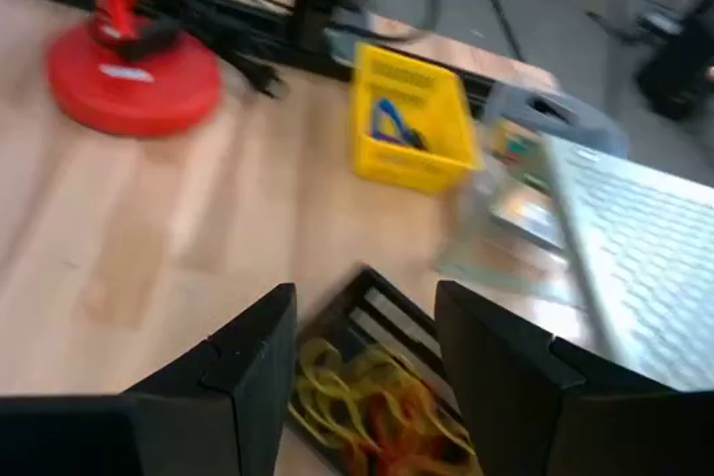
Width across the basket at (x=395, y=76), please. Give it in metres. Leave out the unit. 0.122
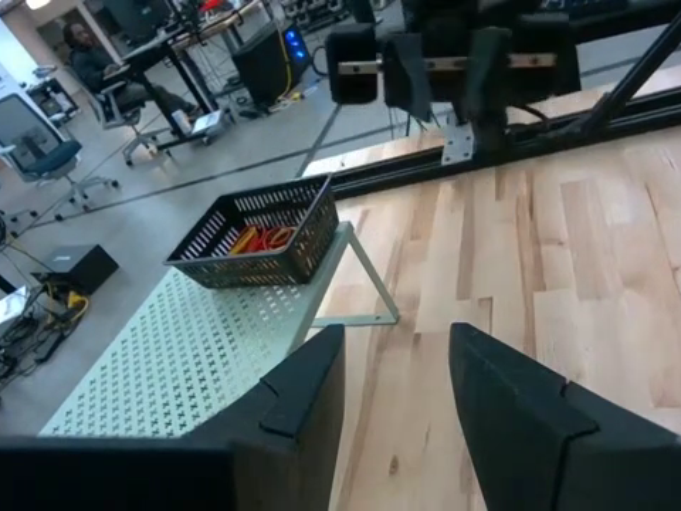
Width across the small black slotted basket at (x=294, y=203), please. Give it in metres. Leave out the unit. 0.174
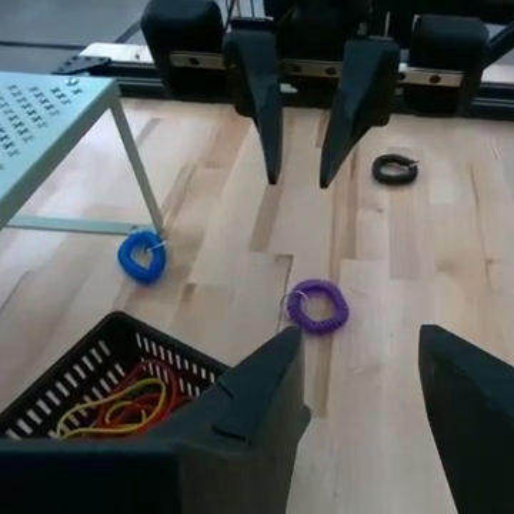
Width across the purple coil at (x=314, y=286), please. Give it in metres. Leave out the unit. 0.047
